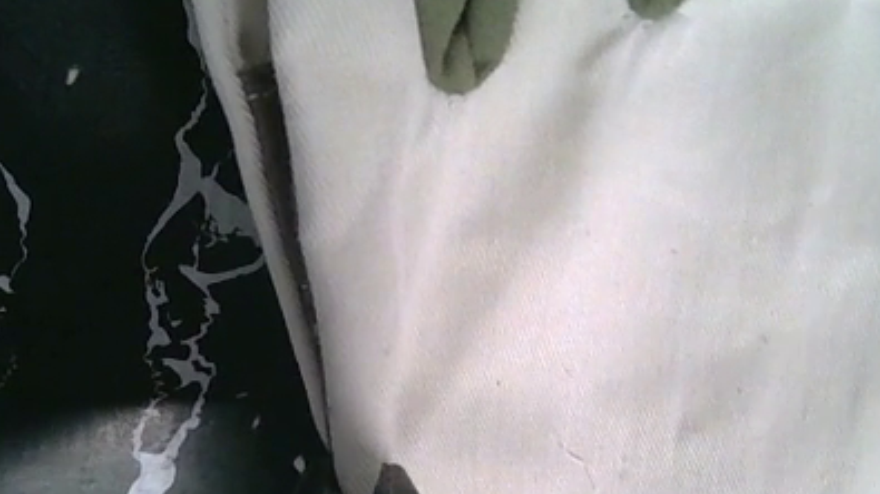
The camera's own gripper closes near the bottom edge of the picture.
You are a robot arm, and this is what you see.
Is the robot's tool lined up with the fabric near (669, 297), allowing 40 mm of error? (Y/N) N
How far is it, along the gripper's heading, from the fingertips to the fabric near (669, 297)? 2.4 cm
